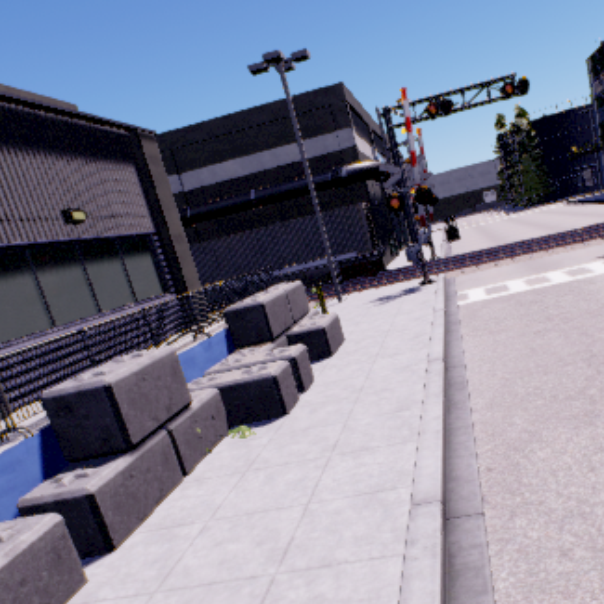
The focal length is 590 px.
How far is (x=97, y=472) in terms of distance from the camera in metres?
7.35

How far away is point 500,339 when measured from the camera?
13.1 m

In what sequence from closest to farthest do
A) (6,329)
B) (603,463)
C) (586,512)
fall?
1. (586,512)
2. (603,463)
3. (6,329)

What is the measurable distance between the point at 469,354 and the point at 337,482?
6.42m

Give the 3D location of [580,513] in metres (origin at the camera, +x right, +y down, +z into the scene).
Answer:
(2.73, 2.06, 5.29)

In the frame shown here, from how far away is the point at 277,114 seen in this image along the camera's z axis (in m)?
36.8

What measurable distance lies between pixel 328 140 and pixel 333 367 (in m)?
25.4

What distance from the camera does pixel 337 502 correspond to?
6525 mm

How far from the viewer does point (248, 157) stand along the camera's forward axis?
37904 millimetres

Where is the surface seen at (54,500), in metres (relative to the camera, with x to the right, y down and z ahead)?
(-2.75, 2.28, 6.97)

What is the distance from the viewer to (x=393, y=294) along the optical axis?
24.2m

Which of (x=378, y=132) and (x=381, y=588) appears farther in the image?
(x=378, y=132)

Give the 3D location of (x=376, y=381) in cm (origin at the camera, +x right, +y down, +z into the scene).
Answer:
(147, 156, 1129)

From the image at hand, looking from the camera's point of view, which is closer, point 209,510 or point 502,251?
point 209,510

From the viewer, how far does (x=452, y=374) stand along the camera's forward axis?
36.3 feet

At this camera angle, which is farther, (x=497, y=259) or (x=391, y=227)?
(x=391, y=227)

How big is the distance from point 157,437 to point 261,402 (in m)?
2.60

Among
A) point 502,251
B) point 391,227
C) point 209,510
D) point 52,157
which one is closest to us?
point 209,510

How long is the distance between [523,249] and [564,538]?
25192 millimetres

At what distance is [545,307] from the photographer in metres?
15.2

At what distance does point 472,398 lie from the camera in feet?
31.4

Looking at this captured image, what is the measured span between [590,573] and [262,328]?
1029 cm

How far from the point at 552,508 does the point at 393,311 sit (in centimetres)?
1428
